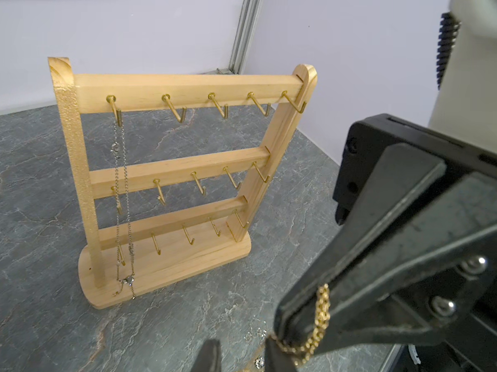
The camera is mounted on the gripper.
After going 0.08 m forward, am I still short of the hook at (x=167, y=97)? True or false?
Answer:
True
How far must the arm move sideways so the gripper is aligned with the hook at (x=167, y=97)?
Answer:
2.2 in to the left
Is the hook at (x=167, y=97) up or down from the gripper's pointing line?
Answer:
Up
